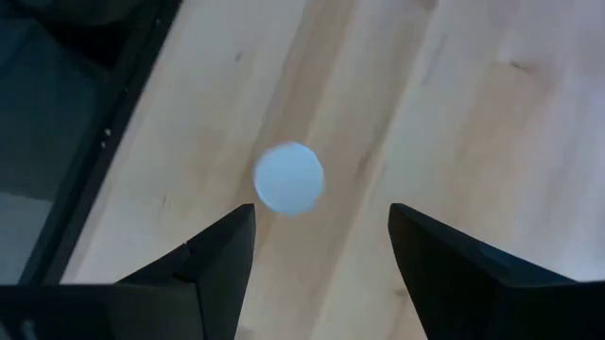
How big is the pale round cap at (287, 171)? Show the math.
Real size ≈ 2.7 cm
Endpoints: (285, 143), (291, 214)
Apparent size = √((291 − 285)² + (214 − 143)²) = 71 px
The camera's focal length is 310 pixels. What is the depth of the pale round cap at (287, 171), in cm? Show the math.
Depth = focal length × real size ÷ apparent size = 310 × 2.7 ÷ 71 = 11.8 cm
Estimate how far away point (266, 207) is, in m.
0.17
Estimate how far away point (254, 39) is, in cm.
17.7
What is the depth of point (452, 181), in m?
0.18
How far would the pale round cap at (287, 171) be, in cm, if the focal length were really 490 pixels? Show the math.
Depth = focal length × real size ÷ apparent size = 490 × 2.7 ÷ 71 = 18.6 cm
